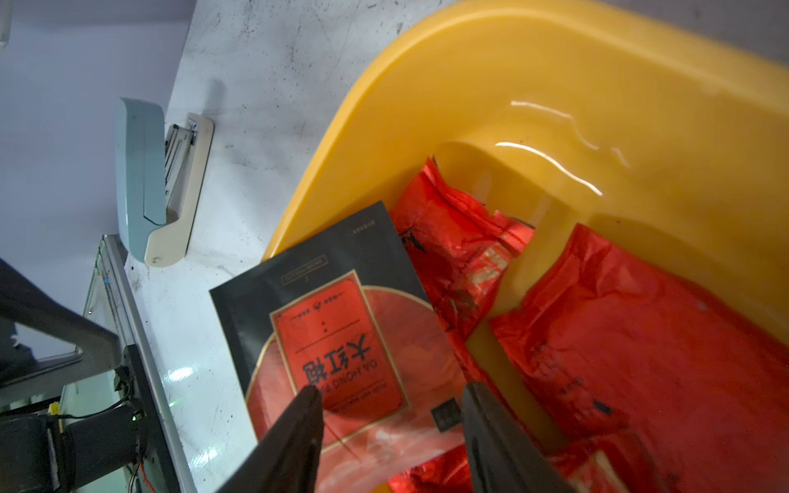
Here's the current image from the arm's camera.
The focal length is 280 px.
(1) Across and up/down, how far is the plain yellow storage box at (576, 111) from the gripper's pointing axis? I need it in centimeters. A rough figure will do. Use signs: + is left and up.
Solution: [-6, 8]
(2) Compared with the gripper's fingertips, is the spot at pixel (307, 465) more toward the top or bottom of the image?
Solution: bottom
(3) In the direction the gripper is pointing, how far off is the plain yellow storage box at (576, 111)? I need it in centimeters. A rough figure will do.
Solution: 3
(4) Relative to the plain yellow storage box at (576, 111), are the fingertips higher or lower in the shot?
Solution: lower
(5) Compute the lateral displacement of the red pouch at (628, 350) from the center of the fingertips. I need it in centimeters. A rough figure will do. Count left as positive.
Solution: -7
